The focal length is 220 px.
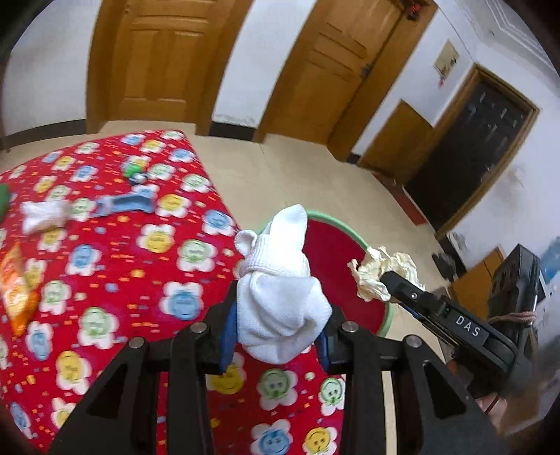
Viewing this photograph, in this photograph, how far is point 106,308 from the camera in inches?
5.26

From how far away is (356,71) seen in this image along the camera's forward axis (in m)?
1.458

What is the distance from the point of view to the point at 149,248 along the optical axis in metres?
0.187

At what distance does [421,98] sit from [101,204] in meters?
2.465

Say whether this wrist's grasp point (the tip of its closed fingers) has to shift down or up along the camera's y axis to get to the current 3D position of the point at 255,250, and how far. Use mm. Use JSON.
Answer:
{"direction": "up", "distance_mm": 26}

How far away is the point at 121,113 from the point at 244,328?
6.056 feet

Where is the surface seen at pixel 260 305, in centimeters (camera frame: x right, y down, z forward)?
(-0.7, 3.1, 8.6)

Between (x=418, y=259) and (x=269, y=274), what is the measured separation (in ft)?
5.806

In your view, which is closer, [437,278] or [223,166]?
[223,166]

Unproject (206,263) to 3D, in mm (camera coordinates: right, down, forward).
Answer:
(-69, 31, 202)

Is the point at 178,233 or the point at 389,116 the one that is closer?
the point at 178,233

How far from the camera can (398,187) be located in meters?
2.209

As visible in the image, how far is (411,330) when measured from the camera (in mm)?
938

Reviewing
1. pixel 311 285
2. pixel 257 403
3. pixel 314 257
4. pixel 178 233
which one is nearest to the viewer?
pixel 311 285

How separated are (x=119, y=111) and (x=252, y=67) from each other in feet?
3.480

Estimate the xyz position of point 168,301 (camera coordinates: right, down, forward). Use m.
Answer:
(-0.095, 0.061, 0.165)

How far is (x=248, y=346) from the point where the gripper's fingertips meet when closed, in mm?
45

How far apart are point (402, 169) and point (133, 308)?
2.764 metres

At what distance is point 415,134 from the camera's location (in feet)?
6.037

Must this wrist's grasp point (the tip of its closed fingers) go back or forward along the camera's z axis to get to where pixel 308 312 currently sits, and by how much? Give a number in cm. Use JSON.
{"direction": "back", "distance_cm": 5.4}

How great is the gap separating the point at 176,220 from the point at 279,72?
1428 mm

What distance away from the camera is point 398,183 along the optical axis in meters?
2.260

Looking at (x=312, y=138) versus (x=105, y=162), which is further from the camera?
(x=312, y=138)

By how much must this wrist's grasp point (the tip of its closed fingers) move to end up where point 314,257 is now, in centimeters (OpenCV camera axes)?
(7.4, 1.6, 29.0)

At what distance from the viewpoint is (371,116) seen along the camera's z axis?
1.608 meters

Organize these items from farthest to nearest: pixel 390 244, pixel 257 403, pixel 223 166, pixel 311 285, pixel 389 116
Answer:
pixel 389 116, pixel 390 244, pixel 223 166, pixel 257 403, pixel 311 285

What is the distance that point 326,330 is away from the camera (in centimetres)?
7.4
